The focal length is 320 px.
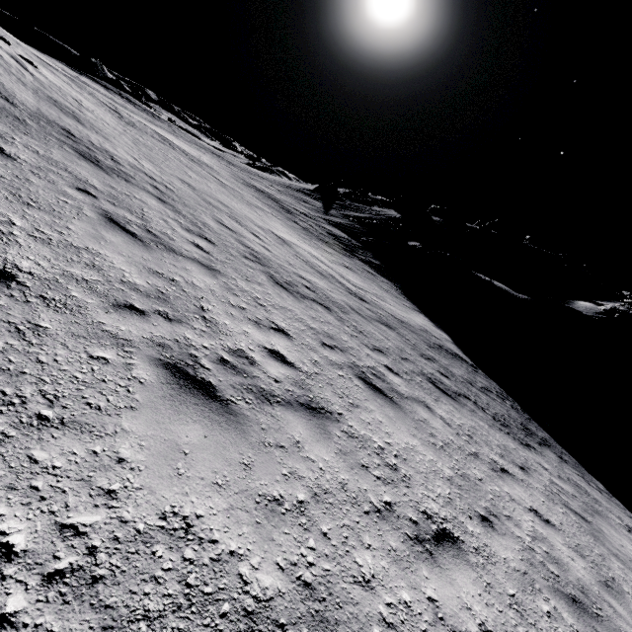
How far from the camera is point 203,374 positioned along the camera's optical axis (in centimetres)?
379

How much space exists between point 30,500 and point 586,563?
317 inches

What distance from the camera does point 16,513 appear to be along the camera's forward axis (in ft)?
5.91

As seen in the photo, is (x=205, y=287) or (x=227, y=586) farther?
(x=205, y=287)

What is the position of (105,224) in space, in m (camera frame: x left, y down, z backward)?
(3.79, -1.64, -5.69)

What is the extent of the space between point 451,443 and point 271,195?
30280 millimetres

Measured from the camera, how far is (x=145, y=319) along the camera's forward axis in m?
4.04

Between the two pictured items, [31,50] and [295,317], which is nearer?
[295,317]

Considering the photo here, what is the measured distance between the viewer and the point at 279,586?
7.54 feet

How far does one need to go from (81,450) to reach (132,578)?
938 millimetres

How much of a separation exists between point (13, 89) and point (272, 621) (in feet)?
45.5

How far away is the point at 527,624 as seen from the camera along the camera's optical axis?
3447mm

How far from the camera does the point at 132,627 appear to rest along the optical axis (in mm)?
1694

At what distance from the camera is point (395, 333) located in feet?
42.8

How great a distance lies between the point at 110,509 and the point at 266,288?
6.38m

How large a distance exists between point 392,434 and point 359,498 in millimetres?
1991

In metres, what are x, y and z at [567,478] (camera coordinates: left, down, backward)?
(-7.56, 4.88, -9.50)

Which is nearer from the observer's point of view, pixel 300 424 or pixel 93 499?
pixel 93 499

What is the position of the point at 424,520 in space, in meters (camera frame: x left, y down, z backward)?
(-1.34, 2.54, -3.91)

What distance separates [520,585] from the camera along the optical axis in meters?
3.96

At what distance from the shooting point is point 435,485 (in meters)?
4.80

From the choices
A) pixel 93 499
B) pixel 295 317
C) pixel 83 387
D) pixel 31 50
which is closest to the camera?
pixel 93 499

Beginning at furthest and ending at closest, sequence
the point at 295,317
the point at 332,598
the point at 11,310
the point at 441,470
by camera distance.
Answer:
the point at 295,317 → the point at 441,470 → the point at 11,310 → the point at 332,598
